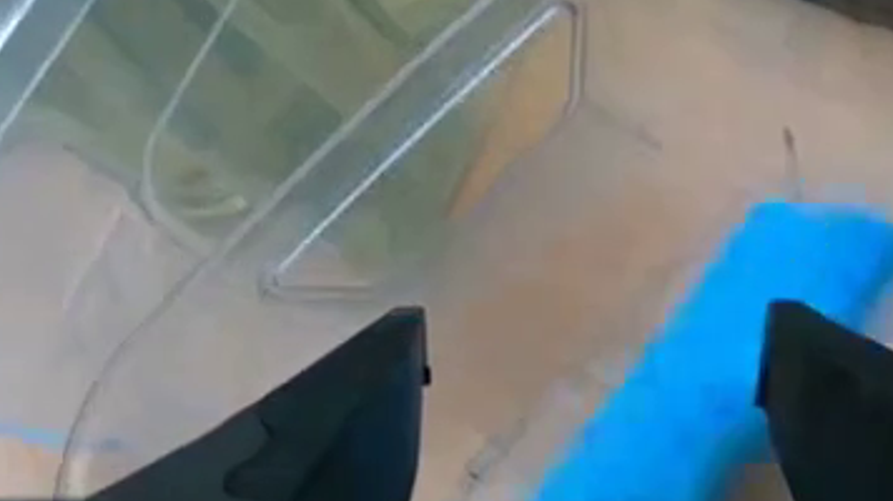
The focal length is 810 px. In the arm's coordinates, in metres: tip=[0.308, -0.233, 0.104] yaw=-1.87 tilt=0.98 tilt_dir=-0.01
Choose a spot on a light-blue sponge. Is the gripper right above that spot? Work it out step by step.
Light-blue sponge: at (708, 397)
Spot straight below the gripper: (707, 468)
Gap right in the picture: about 0.002 m
Gap up in the picture: about 0.014 m
Picture right, in the arm's axes = (cos(yaw), sin(yaw)) = (cos(-1.87), sin(-1.87)) = (-0.295, -0.956)
Picture up, in the arm's axes = (-sin(yaw), cos(yaw)) = (0.956, -0.295)
Move = gap right * picture right + gap up * picture up = 0.002 * (-0.295, -0.956) + 0.014 * (0.956, -0.295) = (0.013, -0.006) m
Target = tip + move = (0.308, -0.233) + (0.013, -0.006) = (0.321, -0.239) m
Distance to move = sqrt(0.013^2 + (-0.006)^2) = 0.014 m
Lined up (within 0.02 m)? 0.014 < 0.02, so yes
